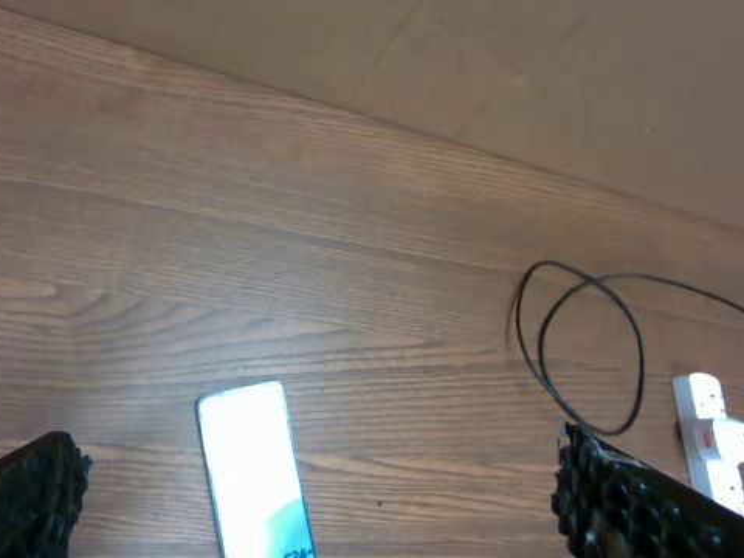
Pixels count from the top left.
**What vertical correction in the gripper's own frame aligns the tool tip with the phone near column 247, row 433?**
Down by 0.234 meters.

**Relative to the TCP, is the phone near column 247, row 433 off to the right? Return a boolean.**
False

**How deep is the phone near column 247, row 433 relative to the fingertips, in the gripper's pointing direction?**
0.257 meters.

